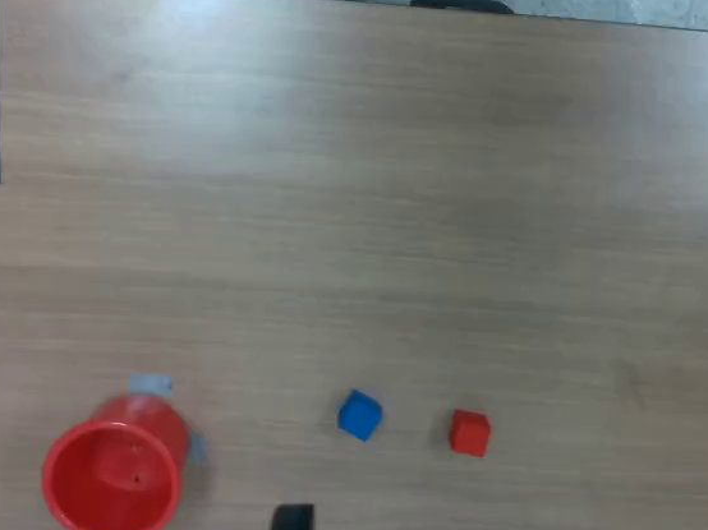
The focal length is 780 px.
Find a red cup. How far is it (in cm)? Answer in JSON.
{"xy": [111, 482], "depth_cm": 61.9}
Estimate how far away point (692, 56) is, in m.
0.58
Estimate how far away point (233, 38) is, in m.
0.56
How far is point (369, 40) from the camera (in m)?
0.57
